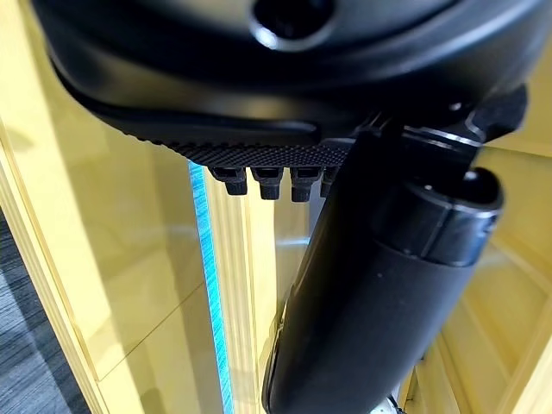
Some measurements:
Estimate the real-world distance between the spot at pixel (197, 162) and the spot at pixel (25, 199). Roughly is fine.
Best guess: 55 centimetres.
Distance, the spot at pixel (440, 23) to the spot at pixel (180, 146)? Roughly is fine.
Roughly 7 centimetres in a straight line.
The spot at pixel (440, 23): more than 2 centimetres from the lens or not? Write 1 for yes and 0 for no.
1
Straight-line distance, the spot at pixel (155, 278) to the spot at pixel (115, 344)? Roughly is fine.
I'd say 17 centimetres.
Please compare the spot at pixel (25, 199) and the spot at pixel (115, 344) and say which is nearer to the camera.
That would be the spot at pixel (25, 199).
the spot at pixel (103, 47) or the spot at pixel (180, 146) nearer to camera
The spot at pixel (103, 47), by the look of it.
